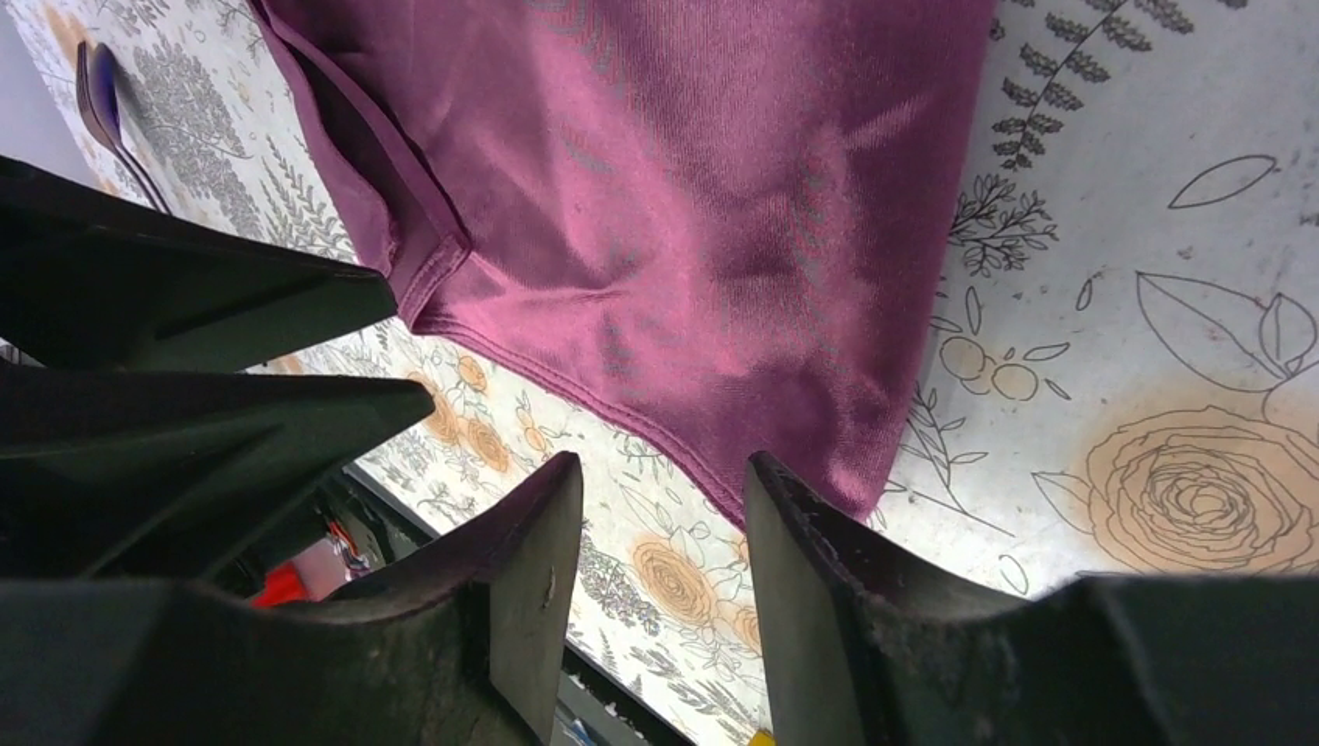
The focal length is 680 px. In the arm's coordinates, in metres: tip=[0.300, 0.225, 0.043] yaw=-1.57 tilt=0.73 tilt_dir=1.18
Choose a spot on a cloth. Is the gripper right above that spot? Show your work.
Cloth: pixel (643, 179)
Spot straight below the gripper: (750, 391)
Gap right in the image ≈ -0.034 m
Gap up in the image ≈ 0.048 m
Image right, in the arm's axes = (cos(yaw), sin(yaw)) = (cos(-1.57), sin(-1.57)) = (0.001, -1.000)
Image up, in the arm's axes = (-sin(yaw), cos(yaw)) = (1.000, 0.001)
Move = gap right × image right + gap up × image up = -0.034 × (0.001, -1.000) + 0.048 × (1.000, 0.001) = (0.048, 0.034) m
Target = tip + move = (0.300, 0.225) + (0.048, 0.034) = (0.348, 0.259) m
Distance to move = √(0.048² + 0.034²) = 0.059 m
Lined up (within 0.02 m)? 0.059 ≥ 0.02, so no
